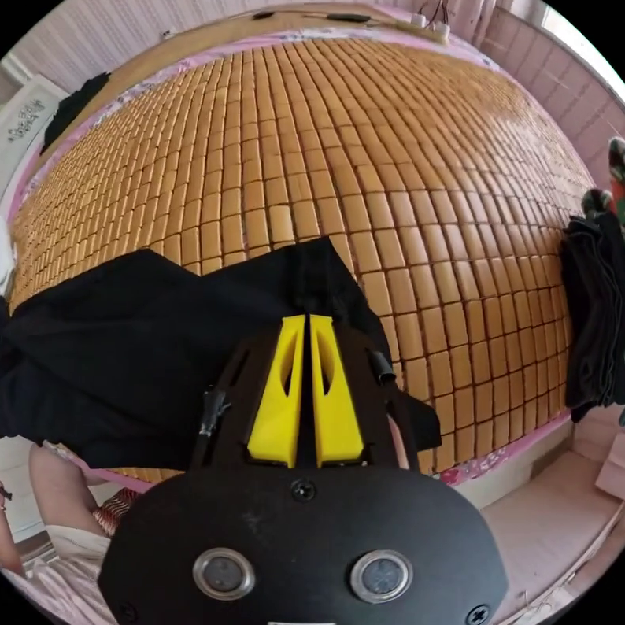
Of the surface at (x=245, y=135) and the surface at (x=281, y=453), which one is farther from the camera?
the surface at (x=245, y=135)
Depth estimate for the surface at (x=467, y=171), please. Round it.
16 centimeters
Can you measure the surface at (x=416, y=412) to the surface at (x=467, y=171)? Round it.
22 centimeters
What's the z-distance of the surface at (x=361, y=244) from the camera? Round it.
16 centimeters
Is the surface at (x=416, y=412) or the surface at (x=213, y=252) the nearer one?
the surface at (x=416, y=412)
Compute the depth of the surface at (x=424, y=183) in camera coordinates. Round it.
16 centimeters
